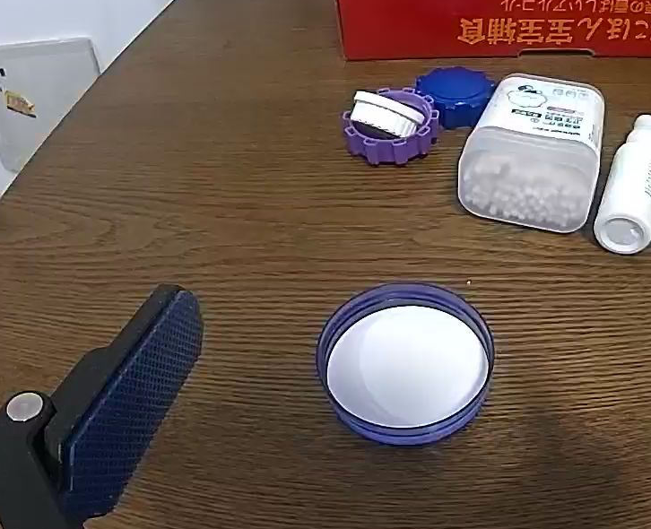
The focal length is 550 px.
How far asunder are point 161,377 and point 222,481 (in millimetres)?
112

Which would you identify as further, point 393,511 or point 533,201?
point 533,201

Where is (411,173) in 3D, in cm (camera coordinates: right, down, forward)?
(4.6, -4.9, 29.5)

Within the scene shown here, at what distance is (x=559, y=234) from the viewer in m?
0.249

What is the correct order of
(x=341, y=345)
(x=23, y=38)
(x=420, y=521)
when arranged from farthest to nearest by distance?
(x=23, y=38) > (x=341, y=345) > (x=420, y=521)

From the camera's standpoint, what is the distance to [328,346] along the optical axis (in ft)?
0.736

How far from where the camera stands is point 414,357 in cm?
21.7

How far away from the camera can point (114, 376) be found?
8.6 cm

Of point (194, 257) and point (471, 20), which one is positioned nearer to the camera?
point (194, 257)

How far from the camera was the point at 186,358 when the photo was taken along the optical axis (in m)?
0.113

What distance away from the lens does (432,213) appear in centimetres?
27.1

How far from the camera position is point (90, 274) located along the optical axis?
275 mm

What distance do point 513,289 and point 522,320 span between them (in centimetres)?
1.7

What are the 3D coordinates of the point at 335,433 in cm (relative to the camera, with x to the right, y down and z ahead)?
(0.2, 6.5, 20.4)

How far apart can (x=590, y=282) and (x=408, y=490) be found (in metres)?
0.122

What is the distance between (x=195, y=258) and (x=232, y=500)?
0.127m

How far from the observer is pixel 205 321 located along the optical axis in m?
0.247

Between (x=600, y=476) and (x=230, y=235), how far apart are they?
8.01 inches

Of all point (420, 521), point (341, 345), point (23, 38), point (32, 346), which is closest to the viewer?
point (420, 521)

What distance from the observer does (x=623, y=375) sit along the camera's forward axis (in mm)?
194

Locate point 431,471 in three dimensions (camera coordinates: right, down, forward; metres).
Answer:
(0.034, 0.076, 0.187)

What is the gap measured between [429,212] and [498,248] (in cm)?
4.1
